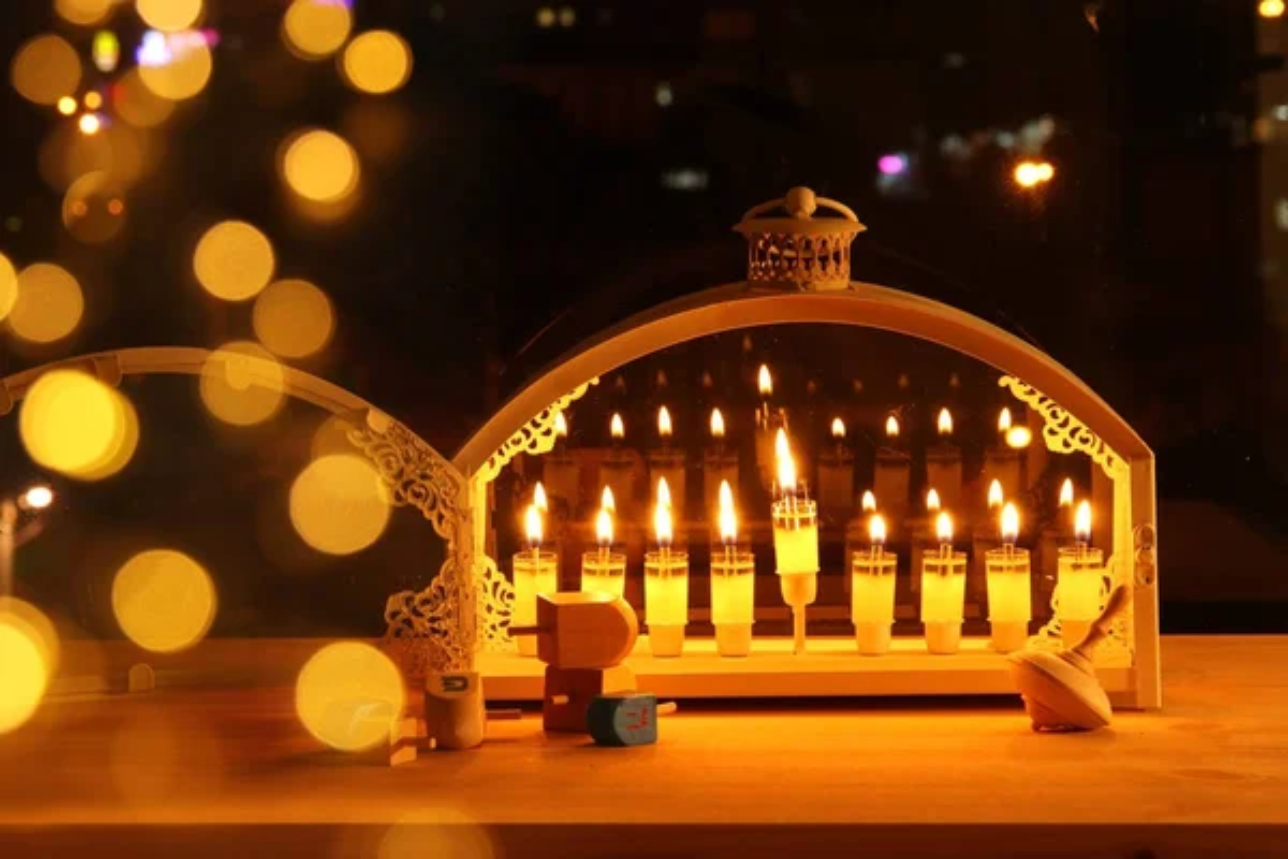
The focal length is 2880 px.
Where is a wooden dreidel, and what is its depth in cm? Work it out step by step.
Pixel: (1067, 679)
Opposite edges: (1035, 729), (1123, 585)
Apparent span = √((1123 − 1035)² + (729 − 585)²) = 169 px
Actual span ≈ 6.9 cm
Distance from the camera = focal length × actual span ÷ apparent span = 2880 × 6.9 ÷ 169 = 117.6 cm
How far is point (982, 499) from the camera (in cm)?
125.9
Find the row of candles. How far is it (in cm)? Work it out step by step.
Pixel: (806, 574)
Opposite edges: (514, 565), (1102, 578)
Apparent span = √((1102 − 514)² + (578 − 565)²) = 588 px
Actual span ≈ 25.1 cm
Distance from the camera = focal length × actual span ÷ apparent span = 2880 × 25.1 ÷ 588 = 122.9 cm
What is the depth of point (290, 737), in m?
1.179
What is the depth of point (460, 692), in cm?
116.5
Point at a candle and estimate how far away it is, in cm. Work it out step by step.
Pixel: (795, 540)
Opposite edges: (782, 430), (803, 651)
Apparent span = √((803 − 782)² + (651 − 430)²) = 222 px
Actual span ≈ 9.5 cm
Distance from the camera = focal length × actual span ÷ apparent span = 2880 × 9.5 ÷ 222 = 123.2 cm
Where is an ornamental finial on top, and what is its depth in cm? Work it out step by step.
Pixel: (799, 243)
Opposite edges: (735, 228), (866, 228)
Apparent span = 866 − 735 = 131 px
Actual span ≈ 5.5 cm
Distance from the camera = focal length × actual span ÷ apparent span = 2880 × 5.5 ÷ 131 = 120.9 cm
